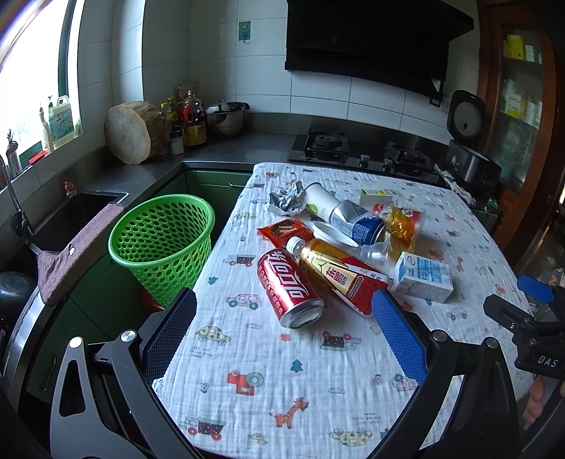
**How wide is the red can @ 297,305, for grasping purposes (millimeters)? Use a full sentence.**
For the red can @ 297,305, the width is 57 millimeters.

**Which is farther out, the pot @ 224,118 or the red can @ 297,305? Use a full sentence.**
Looking at the pot @ 224,118 and the red can @ 297,305, the one further back is the pot.

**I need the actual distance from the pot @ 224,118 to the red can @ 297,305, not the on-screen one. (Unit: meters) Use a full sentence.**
The distance of the pot @ 224,118 from the red can @ 297,305 is about 1.028 meters.

